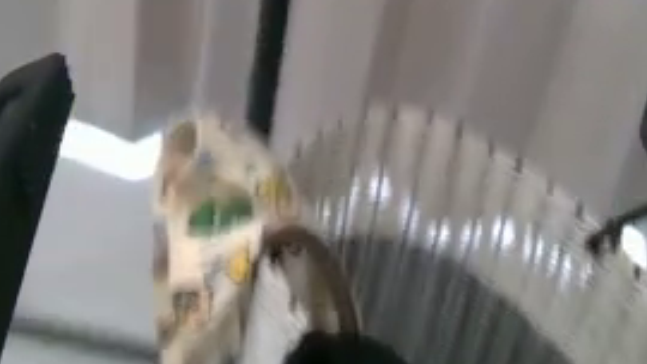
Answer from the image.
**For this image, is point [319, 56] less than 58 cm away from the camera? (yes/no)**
No.

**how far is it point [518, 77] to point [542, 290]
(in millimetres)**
~426 mm.

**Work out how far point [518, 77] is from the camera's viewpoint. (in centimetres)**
~107.3 cm.

